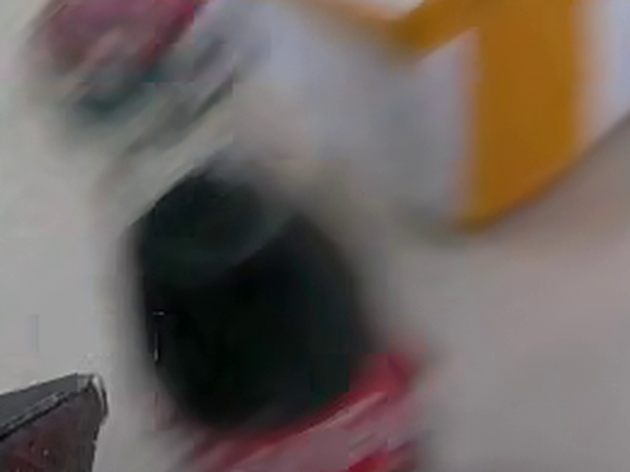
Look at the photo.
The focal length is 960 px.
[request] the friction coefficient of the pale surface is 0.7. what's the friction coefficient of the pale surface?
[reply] it's 0.7
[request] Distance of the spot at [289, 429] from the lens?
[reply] 16.7 cm
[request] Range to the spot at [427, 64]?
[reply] 25.6 cm
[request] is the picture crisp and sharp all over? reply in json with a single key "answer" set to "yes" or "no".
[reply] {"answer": "no"}
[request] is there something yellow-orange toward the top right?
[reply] yes, there's a blurry yellow-orange shape up there.
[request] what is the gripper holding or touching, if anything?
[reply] it's too blurry to say for sure, but nothing is clearly being held by the dark tip at the lower left.
